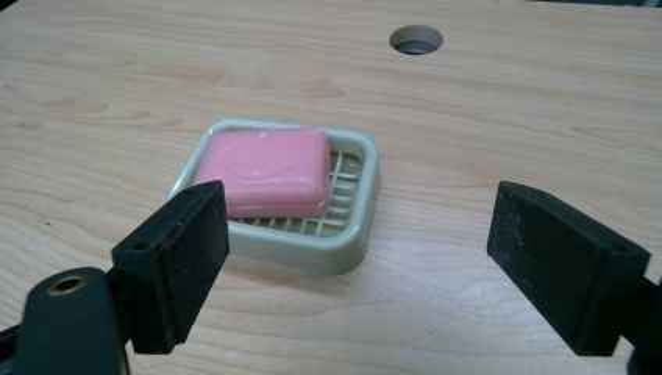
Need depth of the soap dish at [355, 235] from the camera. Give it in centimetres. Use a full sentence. The z-distance from the camera to the soap dish at [355, 235] is 17.8 cm.
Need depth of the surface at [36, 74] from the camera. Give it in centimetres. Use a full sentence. The z-distance from the camera to the surface at [36, 74] is 35.9 cm.
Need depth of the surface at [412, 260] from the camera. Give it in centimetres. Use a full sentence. The z-distance from the camera to the surface at [412, 260] is 20.0 cm.
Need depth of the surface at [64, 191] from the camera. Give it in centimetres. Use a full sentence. The z-distance from the camera to the surface at [64, 191] is 26.0 cm.
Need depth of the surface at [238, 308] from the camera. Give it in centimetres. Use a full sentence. The z-distance from the camera to the surface at [238, 308] is 19.4 cm.
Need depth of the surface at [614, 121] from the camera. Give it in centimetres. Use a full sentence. The z-distance from the camera to the surface at [614, 121] is 24.3 cm.
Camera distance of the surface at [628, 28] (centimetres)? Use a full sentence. Seen from the camera, the surface at [628, 28] lies at a depth of 29.9 cm.
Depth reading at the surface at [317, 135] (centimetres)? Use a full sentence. The distance from the camera to the surface at [317, 135] is 20.4 cm.
